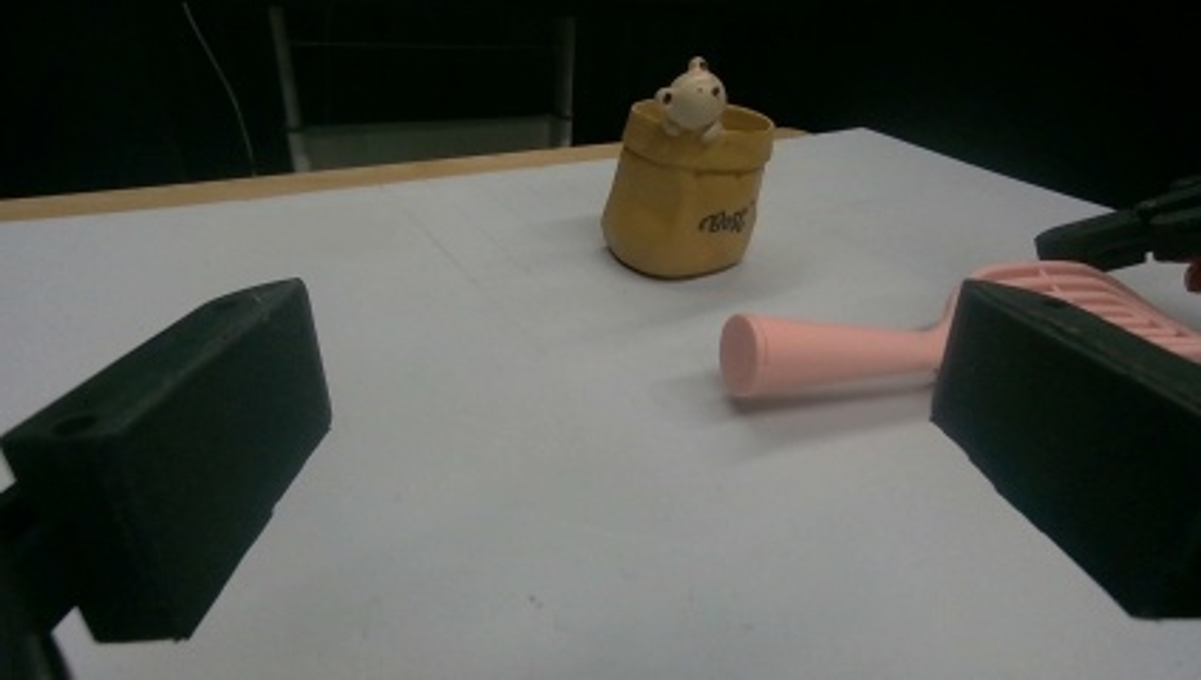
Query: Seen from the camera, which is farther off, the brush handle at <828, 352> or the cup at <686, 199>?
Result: It's the cup.
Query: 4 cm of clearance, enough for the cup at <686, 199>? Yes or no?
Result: no
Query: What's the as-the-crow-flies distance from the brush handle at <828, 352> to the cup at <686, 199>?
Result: I get 111 mm.
